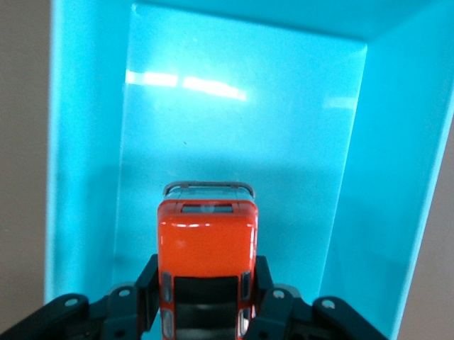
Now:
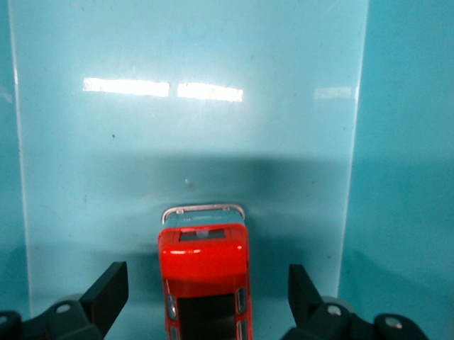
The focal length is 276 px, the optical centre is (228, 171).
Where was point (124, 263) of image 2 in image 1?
on the gripper
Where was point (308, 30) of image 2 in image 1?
[322, 78]
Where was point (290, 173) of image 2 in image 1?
[299, 178]
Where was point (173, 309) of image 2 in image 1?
moved
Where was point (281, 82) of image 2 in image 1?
[300, 113]
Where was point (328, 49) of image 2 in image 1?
[335, 93]
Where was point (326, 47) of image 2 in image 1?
[334, 91]
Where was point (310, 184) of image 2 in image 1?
[312, 187]
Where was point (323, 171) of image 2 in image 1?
[322, 179]
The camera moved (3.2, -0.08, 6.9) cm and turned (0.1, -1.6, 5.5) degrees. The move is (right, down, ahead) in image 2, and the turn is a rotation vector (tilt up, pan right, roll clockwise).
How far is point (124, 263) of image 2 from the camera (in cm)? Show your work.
Match in image 1: it moves with the camera, so can't triangulate
Depth by eye ≈ 14.7 cm
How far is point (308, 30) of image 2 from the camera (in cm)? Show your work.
Match in image 1: (322, 78)
Lens distortion: small
Corrected for the turn = (322, 78) rotated by (-0.1, 1.6, -5.5) degrees = (321, 69)
Parallax in y = 69 - 30 = 39 px
Pixels from centre = 69 - 171 = -102 px
Depth = (focal length × move down - pixels from centre × move ahead) / parallax = (276 × (-0.08) - (-102) × 6.9) / 39 = (-22.08 - (-703.8)) / 39 = 681.72 / 39 = 17.5 cm
